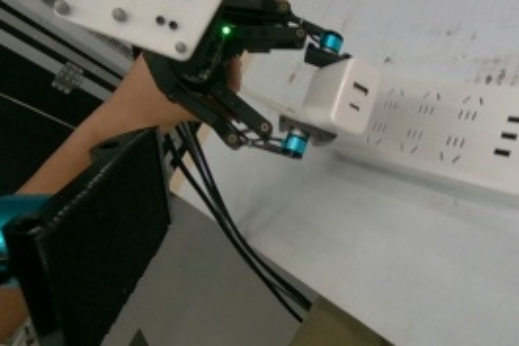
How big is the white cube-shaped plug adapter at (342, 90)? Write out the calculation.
True span ≈ 4.8 cm
Edge pixels: (329, 131), (353, 59)
Span in the image = √((353 - 329)² + (131 - 59)²) = 76 px
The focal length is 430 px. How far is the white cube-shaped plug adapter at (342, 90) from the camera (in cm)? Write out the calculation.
Distance = focal length × true span / span in the image = 430 × 4.8 / 76 = 27.2 cm
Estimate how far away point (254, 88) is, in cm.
66.1
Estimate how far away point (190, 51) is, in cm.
22.3
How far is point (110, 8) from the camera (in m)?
0.216
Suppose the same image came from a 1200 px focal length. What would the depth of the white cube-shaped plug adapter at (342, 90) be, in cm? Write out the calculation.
Distance = focal length × true span / span in the image = 1200 × 4.8 / 76 = 75.8 cm
